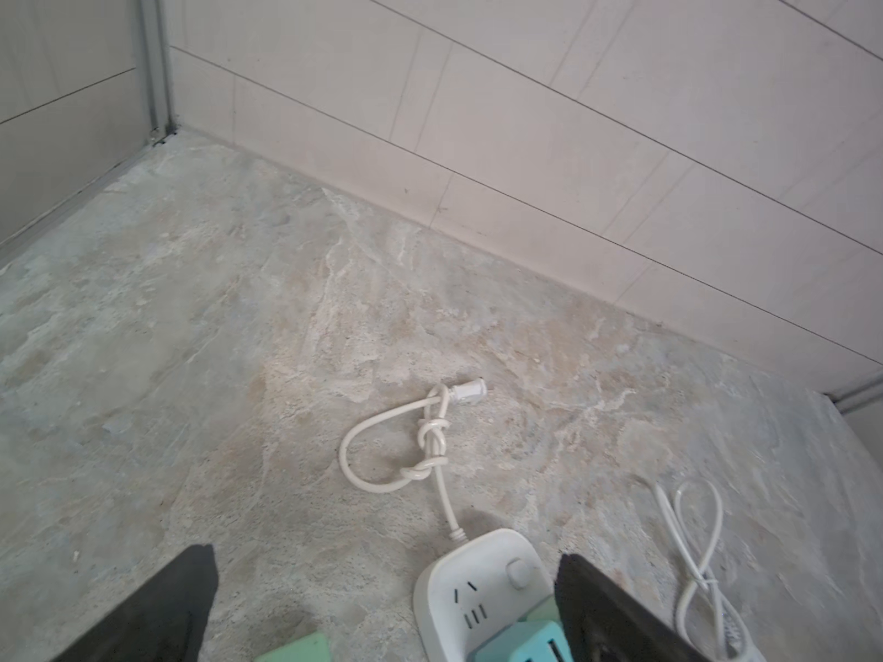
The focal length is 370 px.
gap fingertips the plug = 27.3 centimetres
